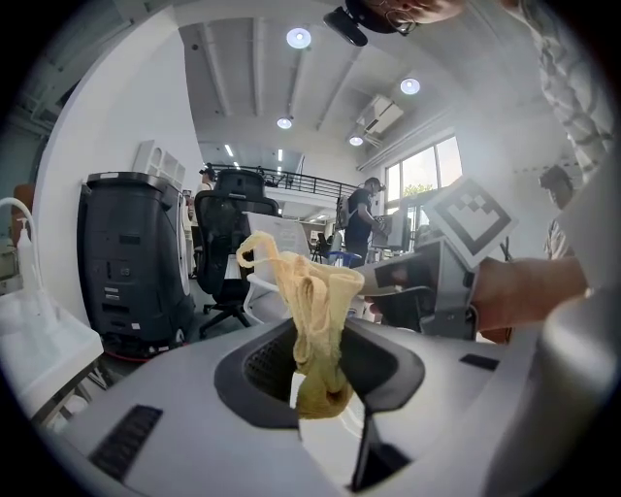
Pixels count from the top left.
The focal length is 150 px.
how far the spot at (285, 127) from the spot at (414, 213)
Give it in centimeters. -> approximately 542.1 centimeters
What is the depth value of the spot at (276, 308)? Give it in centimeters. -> approximately 65.4 centimeters
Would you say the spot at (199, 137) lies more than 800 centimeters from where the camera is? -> nope
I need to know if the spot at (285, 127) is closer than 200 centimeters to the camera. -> nope
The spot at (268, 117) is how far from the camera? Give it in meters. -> approximately 4.692 meters
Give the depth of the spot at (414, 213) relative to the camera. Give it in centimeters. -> approximately 438.5 centimeters
